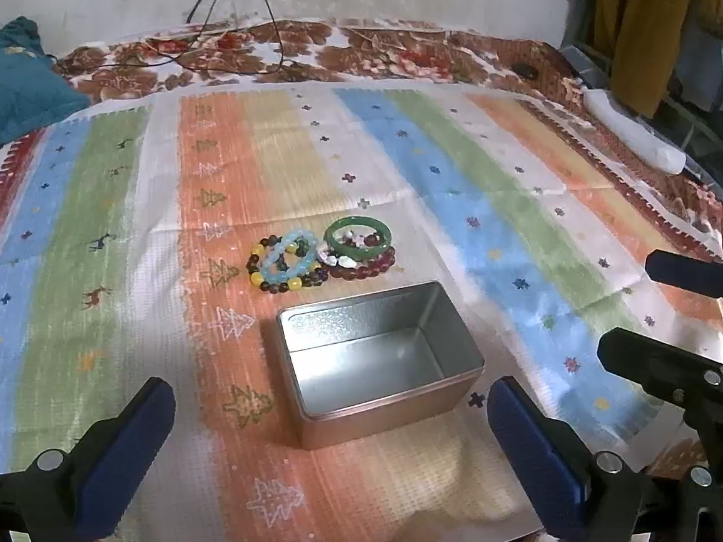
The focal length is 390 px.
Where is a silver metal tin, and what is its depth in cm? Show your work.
Location: (381, 360)
Edge pixels: (366, 294), (398, 425)
Size in the image = √((398 - 366)² + (425 - 294)²) = 135 px
Real size ≈ 10.9 cm
Depth = focal length × real size / size in the image = 390 × 10.9 / 135 = 31.5 cm
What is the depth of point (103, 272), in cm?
37.3
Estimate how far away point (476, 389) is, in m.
0.323
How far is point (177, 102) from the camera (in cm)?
65.7
